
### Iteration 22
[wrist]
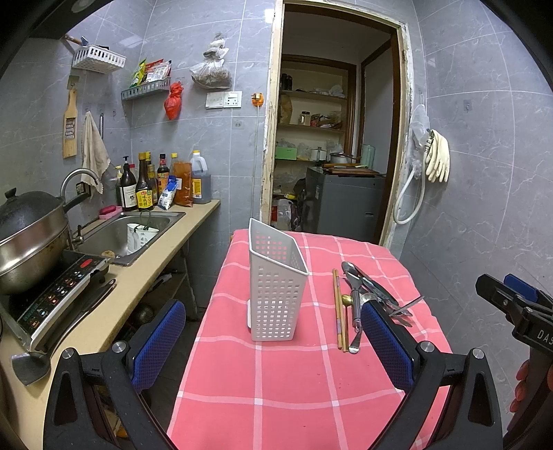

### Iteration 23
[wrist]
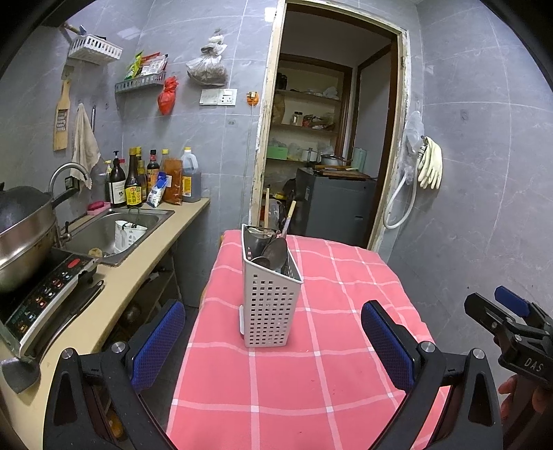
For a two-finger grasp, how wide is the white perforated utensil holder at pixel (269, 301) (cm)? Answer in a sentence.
The white perforated utensil holder at pixel (269, 301) is roughly 7.2 cm across.
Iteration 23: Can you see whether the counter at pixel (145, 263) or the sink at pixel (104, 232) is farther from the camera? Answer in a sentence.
Checking the counter at pixel (145, 263) against the sink at pixel (104, 232), the farther from the camera turns out to be the sink.
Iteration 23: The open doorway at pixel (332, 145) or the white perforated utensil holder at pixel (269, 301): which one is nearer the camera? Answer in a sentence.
Of the two, the open doorway at pixel (332, 145) and the white perforated utensil holder at pixel (269, 301), the one nearest the camera is the white perforated utensil holder.
